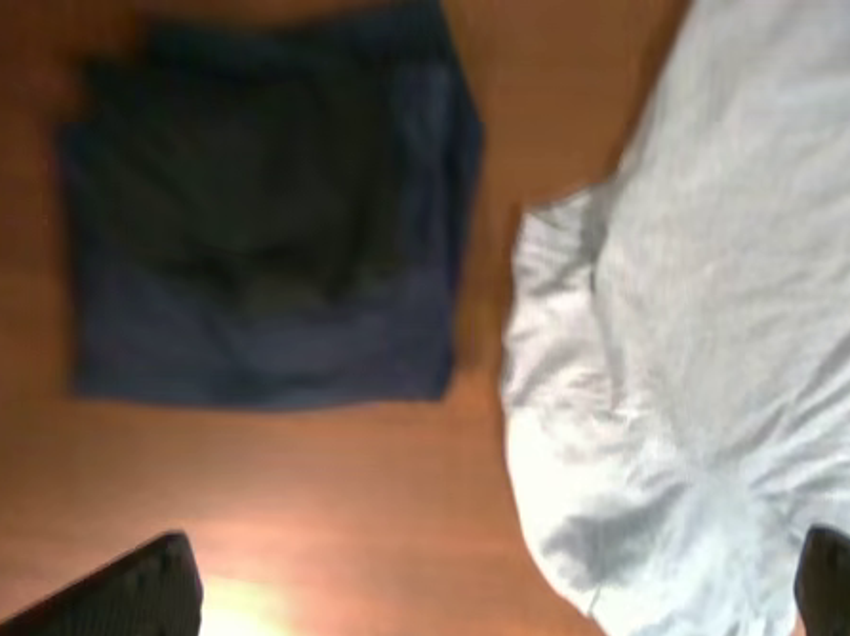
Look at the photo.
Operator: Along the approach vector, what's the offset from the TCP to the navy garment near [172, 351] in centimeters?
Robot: 29.8
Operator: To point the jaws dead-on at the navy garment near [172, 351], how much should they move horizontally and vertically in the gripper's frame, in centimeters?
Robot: left: 22.3, then down: 11.4
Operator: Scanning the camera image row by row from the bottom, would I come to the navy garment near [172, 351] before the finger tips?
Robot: no
